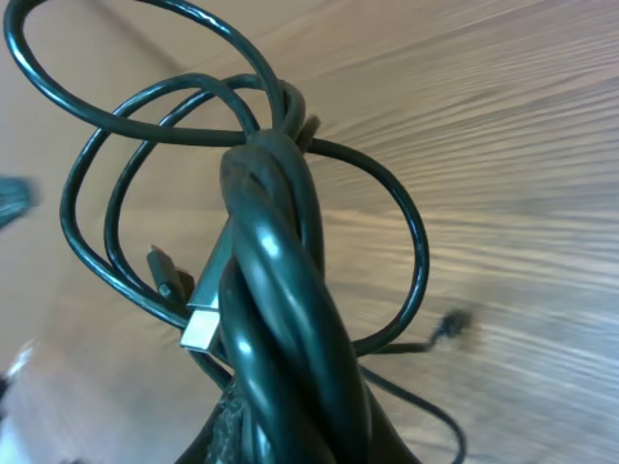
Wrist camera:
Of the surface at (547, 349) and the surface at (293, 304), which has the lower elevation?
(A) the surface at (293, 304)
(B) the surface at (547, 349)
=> (B) the surface at (547, 349)
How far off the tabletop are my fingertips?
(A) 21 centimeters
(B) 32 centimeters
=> (A) 21 centimeters
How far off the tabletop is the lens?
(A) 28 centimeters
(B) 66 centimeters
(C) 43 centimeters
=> (A) 28 centimeters
